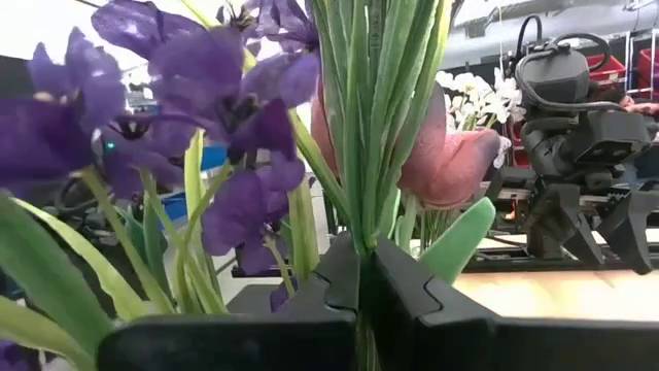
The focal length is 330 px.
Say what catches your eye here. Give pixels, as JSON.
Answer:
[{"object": "blossoms", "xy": [207, 94]}]

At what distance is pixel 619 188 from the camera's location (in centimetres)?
33.1

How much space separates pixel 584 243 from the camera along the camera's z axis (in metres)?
0.299

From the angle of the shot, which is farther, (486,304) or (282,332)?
(486,304)

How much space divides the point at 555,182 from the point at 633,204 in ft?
0.230

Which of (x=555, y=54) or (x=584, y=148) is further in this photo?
(x=555, y=54)

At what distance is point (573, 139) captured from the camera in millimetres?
336

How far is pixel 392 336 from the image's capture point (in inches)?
2.84

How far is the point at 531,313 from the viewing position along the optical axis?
47.9 cm

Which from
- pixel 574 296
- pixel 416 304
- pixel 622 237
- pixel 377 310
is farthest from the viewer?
pixel 574 296

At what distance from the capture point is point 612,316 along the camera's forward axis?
1.475 feet

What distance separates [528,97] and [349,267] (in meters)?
0.360

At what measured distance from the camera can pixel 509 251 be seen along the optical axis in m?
0.634

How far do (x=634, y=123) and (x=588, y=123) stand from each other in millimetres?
33

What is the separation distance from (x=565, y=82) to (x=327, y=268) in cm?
37.2

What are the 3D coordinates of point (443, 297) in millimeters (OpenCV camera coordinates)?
(22, 22, 65)

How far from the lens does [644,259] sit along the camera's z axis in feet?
0.953

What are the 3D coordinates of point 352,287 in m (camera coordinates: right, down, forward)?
(0.005, 0.021, 0.069)
